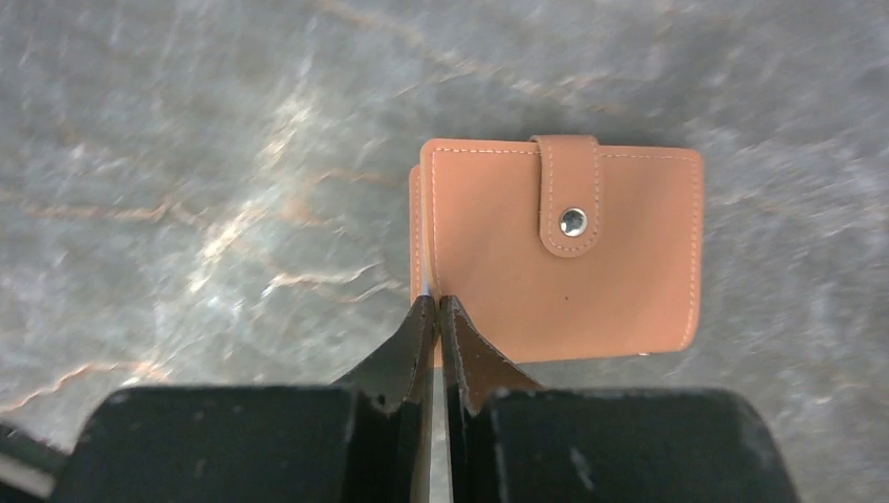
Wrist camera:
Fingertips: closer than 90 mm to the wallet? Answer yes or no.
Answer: yes
